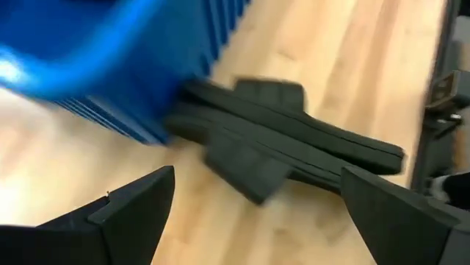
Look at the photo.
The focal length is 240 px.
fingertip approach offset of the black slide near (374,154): 0.119 m
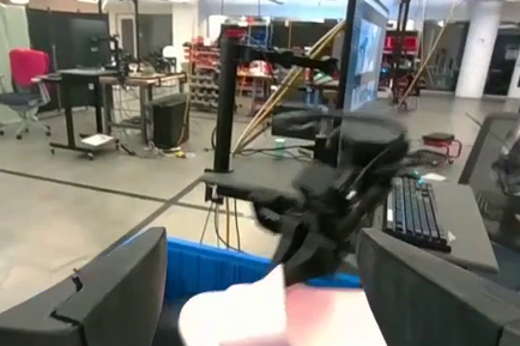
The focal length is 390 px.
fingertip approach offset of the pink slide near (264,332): 0.175 m
